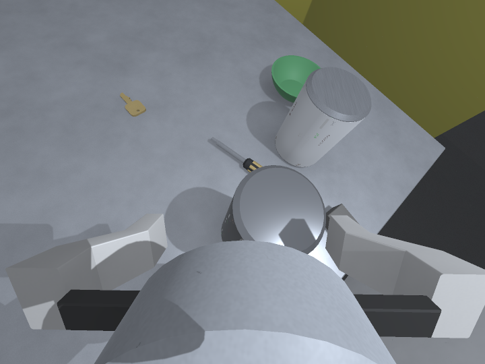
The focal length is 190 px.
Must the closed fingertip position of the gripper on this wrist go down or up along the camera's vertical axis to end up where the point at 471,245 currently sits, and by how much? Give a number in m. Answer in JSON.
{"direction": "down", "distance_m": 0.316}

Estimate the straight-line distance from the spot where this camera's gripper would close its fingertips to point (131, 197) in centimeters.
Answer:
18.3

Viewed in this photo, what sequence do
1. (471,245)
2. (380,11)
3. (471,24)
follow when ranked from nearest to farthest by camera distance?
1. (471,24)
2. (380,11)
3. (471,245)

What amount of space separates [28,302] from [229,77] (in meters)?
0.35

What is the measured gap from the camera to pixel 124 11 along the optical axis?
0.35m

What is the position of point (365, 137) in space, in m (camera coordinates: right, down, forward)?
(0.211, -0.076, 0.333)

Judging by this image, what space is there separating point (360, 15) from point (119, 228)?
0.69m

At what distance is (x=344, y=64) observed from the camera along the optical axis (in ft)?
1.32

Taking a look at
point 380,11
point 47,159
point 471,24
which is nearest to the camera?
point 47,159

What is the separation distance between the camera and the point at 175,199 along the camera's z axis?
0.787ft

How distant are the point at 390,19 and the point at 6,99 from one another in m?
0.73

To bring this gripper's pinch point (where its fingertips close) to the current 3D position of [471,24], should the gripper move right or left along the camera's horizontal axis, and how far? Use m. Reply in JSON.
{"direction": "right", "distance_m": 0.435}

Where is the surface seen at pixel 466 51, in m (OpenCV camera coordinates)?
(0.453, -0.262, 0.392)

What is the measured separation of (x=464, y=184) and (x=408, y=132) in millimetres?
1385

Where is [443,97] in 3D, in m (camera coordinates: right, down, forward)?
(0.470, -0.196, 0.454)

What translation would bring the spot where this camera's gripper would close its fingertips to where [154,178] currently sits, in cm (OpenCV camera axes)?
(-11.4, -3.3, 13.6)

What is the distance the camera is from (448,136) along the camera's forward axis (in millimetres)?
1355

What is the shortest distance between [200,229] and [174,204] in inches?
1.76

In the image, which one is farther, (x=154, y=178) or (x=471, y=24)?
(x=471, y=24)

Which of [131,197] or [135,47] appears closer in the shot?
[131,197]

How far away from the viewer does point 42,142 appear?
239 mm

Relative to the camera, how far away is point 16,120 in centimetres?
24.4

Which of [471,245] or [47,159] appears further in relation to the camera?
[471,245]

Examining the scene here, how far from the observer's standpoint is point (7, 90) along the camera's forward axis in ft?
0.84

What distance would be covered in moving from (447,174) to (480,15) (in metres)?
1.24

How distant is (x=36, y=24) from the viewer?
30.6 centimetres

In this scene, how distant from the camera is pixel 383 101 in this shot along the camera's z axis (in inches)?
14.86
